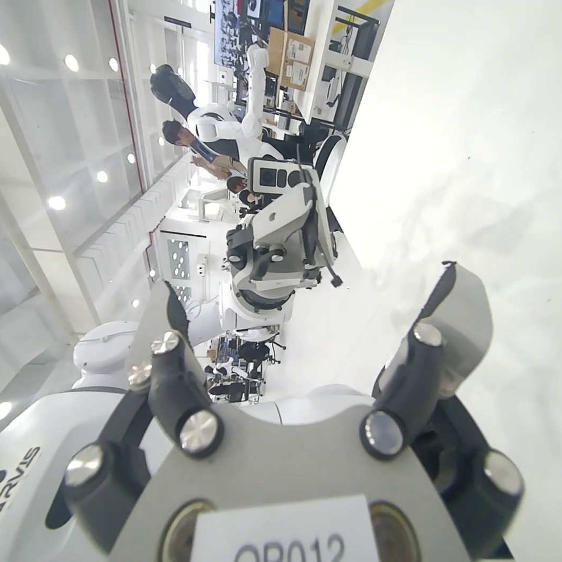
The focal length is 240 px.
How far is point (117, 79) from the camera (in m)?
4.090
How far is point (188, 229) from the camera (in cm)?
527.4
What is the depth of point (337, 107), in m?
2.256
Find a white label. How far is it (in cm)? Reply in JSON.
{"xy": [320, 529], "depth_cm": 4.4}
